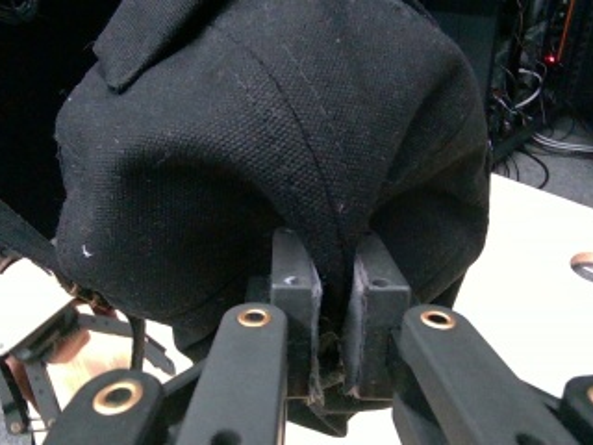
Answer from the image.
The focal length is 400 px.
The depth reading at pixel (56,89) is 1028 millimeters.
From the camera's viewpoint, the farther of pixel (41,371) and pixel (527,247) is pixel (527,247).
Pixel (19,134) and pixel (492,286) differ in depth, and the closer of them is pixel (492,286).
